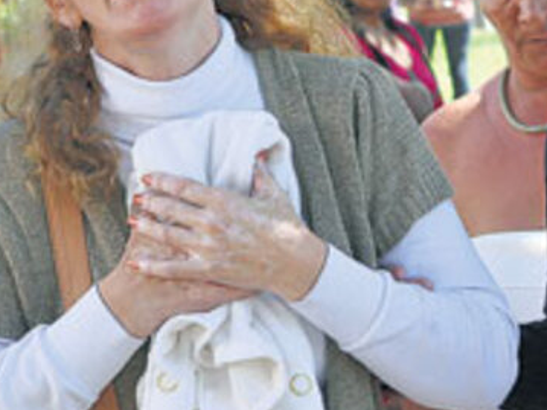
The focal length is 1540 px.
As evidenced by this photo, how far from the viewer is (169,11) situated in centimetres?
244

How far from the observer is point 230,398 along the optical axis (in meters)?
2.27

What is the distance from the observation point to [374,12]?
695 centimetres

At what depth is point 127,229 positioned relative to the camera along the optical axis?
8.02 ft

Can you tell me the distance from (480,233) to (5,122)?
4.47 ft

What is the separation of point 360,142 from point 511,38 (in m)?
1.07

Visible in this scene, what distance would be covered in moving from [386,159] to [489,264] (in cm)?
105

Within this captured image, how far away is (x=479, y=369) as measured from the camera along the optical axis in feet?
7.85

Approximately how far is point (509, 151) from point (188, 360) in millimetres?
1497

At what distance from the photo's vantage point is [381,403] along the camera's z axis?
8.02 feet

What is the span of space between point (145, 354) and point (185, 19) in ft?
1.77

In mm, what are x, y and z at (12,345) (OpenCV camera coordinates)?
(-403, 216, 2390)

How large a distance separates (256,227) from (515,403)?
2.24ft

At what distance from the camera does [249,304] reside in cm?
229

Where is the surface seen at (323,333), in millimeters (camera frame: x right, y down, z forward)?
(77, 196, 2381)

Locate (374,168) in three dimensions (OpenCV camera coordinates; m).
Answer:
(0.16, -0.06, 2.50)

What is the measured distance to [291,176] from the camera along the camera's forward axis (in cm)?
238

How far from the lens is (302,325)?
2350 millimetres
